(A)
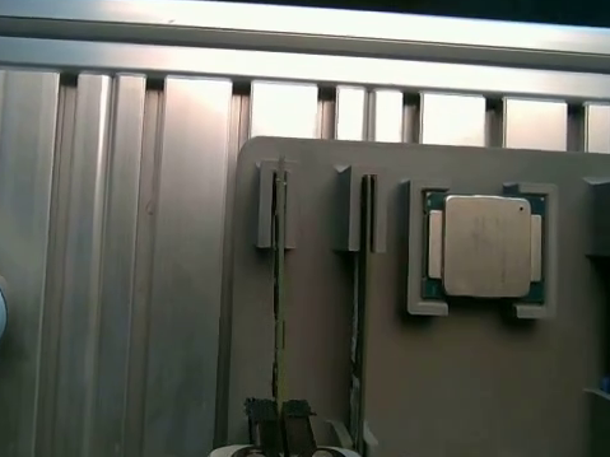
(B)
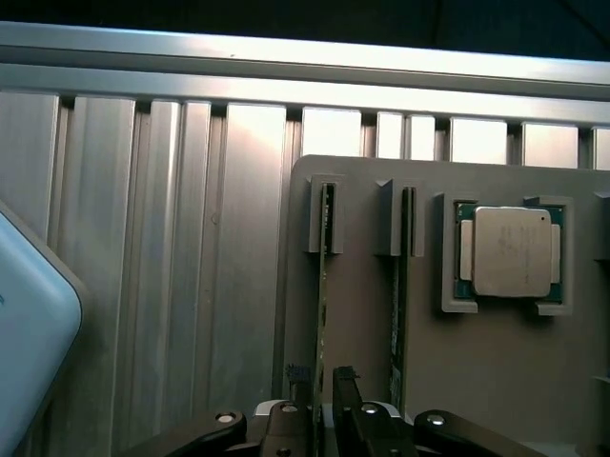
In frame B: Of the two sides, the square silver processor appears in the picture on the right.
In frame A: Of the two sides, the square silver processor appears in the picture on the right.
